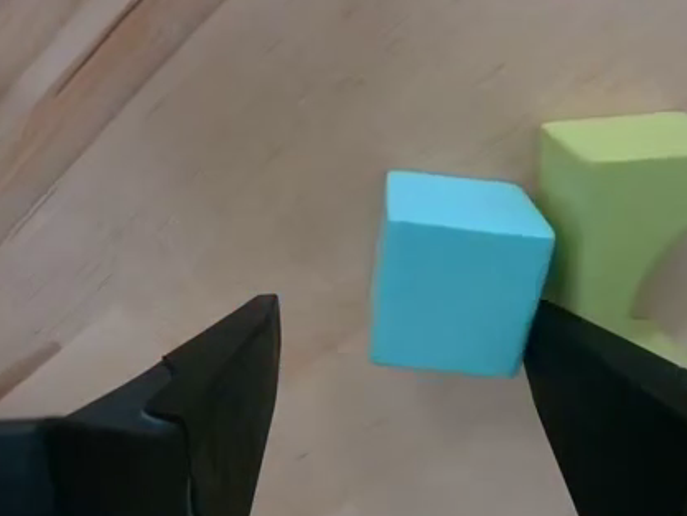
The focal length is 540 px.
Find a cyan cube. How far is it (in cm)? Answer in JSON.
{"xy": [460, 274], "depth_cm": 9.4}
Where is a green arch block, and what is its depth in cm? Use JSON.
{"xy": [646, 201], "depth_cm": 9.2}
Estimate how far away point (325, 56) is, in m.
0.111
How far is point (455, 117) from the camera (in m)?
0.115
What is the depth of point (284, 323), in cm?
13.7
